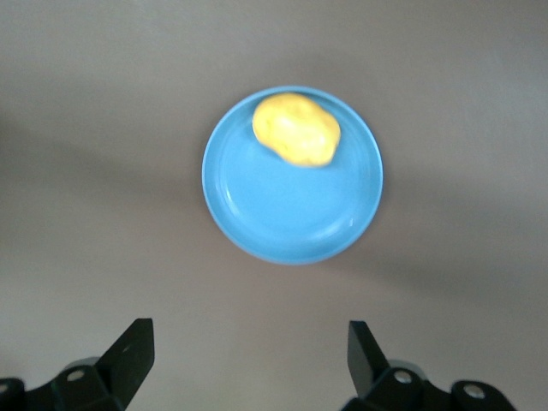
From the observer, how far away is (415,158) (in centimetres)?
36.6

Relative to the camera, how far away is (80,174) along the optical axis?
16.37 inches

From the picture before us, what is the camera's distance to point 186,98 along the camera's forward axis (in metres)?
0.373

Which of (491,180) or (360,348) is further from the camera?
(491,180)

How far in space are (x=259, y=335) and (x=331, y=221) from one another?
0.652 feet

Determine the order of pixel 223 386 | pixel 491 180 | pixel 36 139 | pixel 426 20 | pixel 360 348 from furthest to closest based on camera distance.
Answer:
pixel 223 386 → pixel 36 139 → pixel 491 180 → pixel 426 20 → pixel 360 348

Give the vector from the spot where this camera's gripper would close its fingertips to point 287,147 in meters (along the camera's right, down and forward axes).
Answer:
(0.021, -0.117, 0.155)

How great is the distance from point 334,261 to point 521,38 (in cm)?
30.1

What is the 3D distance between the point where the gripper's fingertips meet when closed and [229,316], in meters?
0.311

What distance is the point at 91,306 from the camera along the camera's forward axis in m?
0.477

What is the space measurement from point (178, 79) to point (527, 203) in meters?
0.413

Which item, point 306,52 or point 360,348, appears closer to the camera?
point 360,348

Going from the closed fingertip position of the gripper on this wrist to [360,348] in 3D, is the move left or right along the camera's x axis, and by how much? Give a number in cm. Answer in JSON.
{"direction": "right", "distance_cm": 4.3}

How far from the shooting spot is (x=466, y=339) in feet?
1.397

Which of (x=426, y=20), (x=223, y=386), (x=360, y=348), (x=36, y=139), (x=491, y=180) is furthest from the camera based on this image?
(x=223, y=386)

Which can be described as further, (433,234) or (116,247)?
(116,247)

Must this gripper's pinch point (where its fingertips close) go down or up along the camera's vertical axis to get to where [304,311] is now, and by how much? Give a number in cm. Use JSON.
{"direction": "down", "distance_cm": 7.9}

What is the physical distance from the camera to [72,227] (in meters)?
0.440

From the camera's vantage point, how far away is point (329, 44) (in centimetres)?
34.1

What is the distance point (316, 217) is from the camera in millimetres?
389

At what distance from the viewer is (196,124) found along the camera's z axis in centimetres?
38.1

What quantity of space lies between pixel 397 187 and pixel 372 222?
0.164 feet

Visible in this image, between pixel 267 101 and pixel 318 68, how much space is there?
0.246 feet

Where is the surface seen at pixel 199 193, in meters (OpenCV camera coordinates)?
(-0.093, -0.017, 0.407)

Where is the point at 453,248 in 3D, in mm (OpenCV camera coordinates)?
(211, 50, 392)

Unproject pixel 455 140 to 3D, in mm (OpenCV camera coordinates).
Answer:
(194, -71, 355)

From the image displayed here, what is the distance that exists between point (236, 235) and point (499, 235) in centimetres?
30.7
